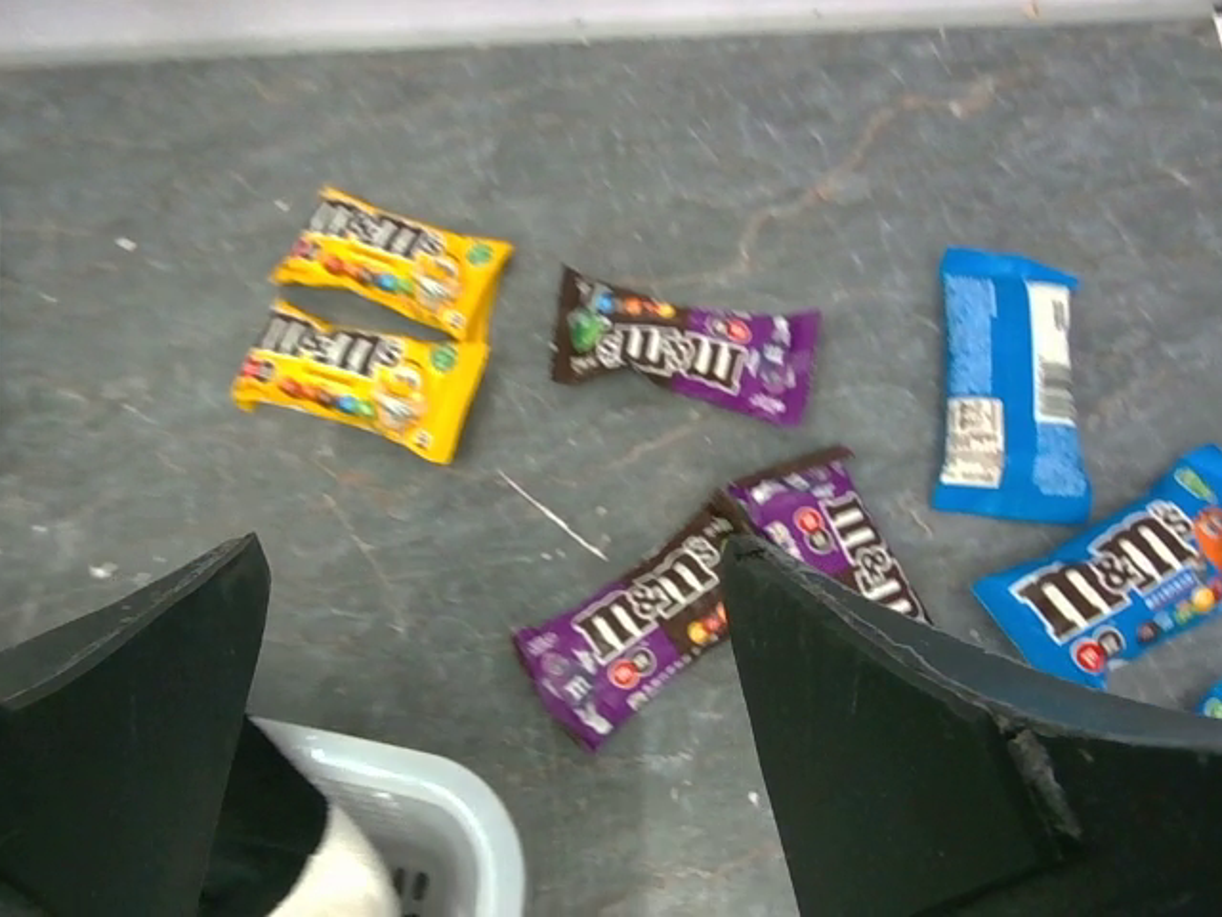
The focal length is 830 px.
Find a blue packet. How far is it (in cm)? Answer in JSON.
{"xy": [1012, 476], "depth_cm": 37.0}
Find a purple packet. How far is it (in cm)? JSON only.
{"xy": [732, 358], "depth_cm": 39.8}
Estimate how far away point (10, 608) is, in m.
0.418
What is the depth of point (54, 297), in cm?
48.7
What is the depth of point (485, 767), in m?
0.366
